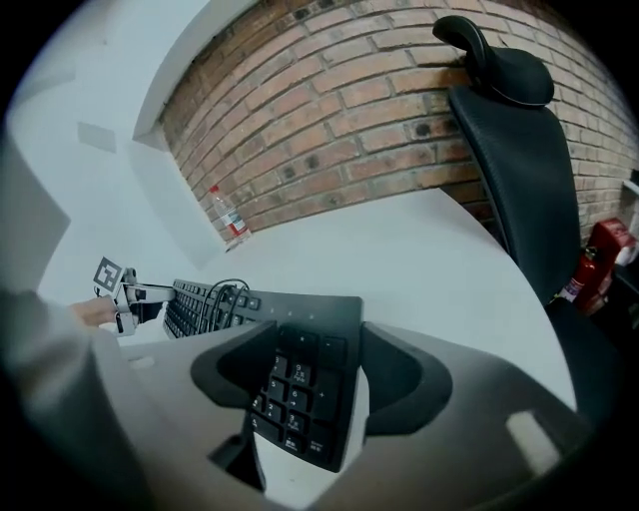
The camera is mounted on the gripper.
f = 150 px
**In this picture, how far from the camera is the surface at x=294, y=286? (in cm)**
23.0 centimetres

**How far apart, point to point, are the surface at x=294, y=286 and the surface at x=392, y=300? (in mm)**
143 millimetres

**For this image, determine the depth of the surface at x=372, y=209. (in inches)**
13.7 inches

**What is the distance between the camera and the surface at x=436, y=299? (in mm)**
125 millimetres

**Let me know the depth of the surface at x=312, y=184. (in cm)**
41.7 centimetres

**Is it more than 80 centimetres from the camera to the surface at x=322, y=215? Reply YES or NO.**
NO

